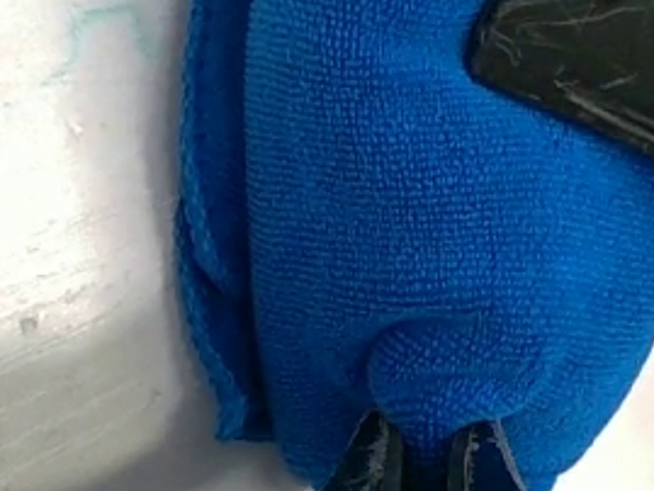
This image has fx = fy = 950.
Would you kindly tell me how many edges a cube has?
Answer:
A cube has twelve edges.
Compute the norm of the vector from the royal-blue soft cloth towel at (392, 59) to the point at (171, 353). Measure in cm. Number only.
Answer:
5.6
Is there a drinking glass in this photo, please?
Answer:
No, there is no drinking glass in view.
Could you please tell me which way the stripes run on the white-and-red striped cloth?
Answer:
The cloth isn't white-and-red striped, as it is plain blue.
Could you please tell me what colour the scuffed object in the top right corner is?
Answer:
The scuffed object in the top right corner is black.
